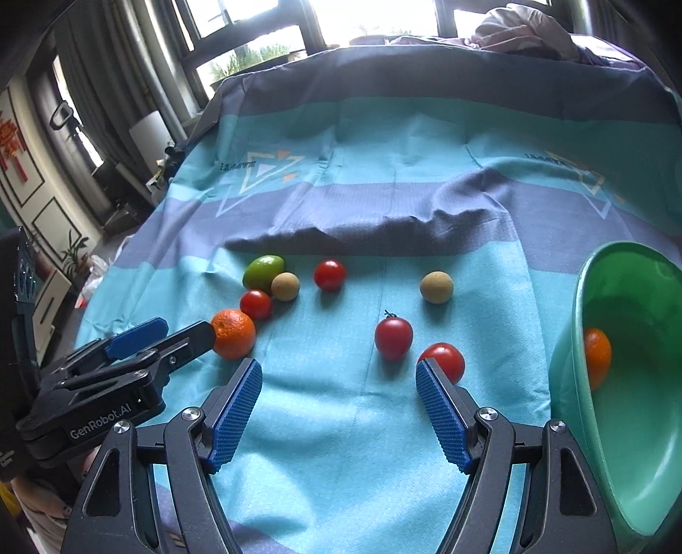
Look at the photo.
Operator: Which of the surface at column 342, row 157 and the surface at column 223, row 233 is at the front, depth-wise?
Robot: surface at column 223, row 233
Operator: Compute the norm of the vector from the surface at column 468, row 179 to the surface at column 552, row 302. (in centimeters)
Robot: 17.2
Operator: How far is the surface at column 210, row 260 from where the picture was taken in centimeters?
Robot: 27.5
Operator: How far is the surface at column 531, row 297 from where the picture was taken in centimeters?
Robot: 14.7
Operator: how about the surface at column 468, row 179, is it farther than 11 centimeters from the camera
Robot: Yes
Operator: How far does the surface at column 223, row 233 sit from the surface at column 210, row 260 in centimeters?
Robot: 8.4
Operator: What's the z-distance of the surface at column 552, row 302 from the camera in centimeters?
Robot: 17.3
